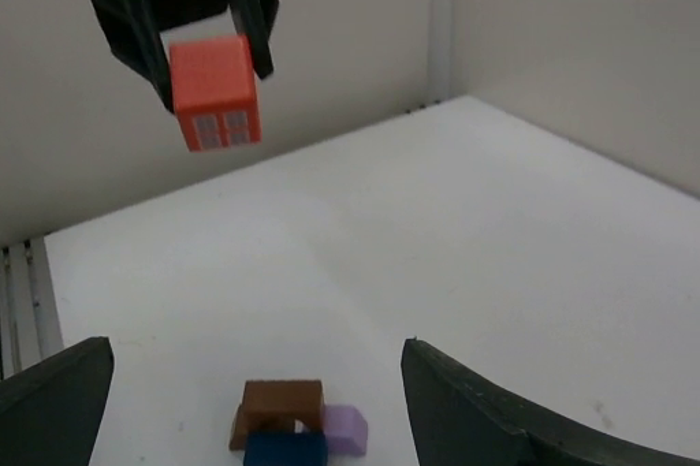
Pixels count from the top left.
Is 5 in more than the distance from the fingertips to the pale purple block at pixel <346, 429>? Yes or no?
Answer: No.
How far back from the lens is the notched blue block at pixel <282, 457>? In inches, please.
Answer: 15 in.
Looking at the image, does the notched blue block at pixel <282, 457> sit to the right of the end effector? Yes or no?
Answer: Yes.
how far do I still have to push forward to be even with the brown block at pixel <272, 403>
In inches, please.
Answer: 4 in.
